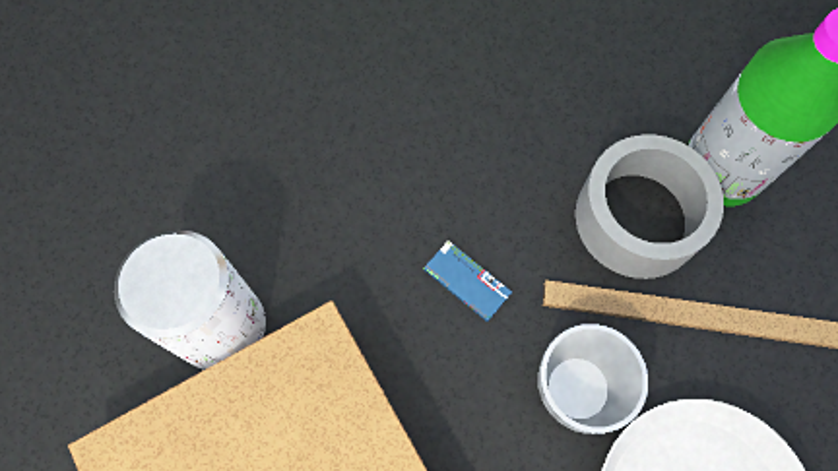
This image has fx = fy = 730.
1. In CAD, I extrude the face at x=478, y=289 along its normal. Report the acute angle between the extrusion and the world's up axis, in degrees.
0 deg.
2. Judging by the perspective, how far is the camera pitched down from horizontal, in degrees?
70 deg.
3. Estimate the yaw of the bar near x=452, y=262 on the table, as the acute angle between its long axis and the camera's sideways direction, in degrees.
41 deg.
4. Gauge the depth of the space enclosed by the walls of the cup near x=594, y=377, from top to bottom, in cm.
5.2 cm.
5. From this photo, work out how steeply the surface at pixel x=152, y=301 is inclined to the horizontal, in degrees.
0 deg.
